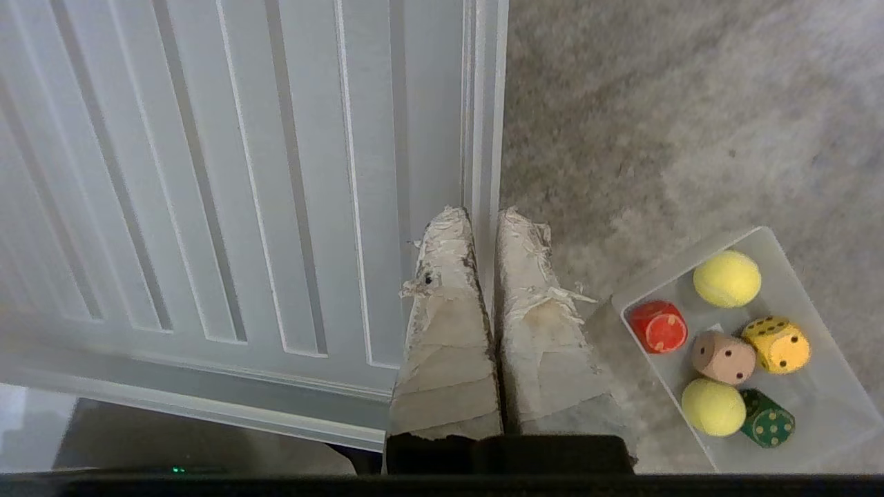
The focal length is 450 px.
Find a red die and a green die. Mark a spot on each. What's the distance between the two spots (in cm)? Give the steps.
Red die: at (655, 318), depth ≈ 49.8 cm
Green die: at (769, 426), depth ≈ 50.9 cm
Difference across the image ≈ 18.6 cm
Depth difference = 50.9 − 49.8 = 1.1 cm
Straight-line distance = √(difference across the image² + depth difference²) = √(18.6² + 1.1²) = 18.6 cm
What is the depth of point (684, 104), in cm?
51.4
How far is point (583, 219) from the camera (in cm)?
53.8
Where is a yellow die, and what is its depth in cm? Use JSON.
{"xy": [781, 344], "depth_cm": 49.4}
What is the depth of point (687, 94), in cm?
51.3
